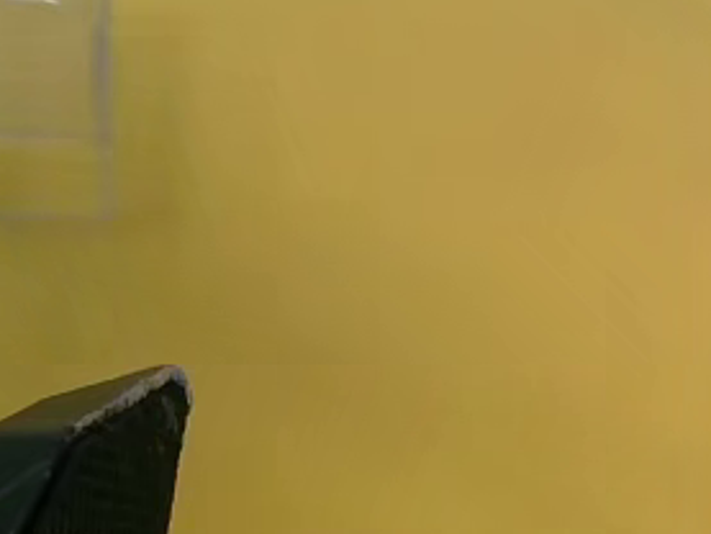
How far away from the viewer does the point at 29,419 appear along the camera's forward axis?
3.35 inches

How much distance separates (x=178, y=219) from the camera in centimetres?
19.5

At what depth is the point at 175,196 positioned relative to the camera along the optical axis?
0.198m

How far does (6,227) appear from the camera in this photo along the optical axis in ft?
0.612

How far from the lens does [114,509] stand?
81 millimetres
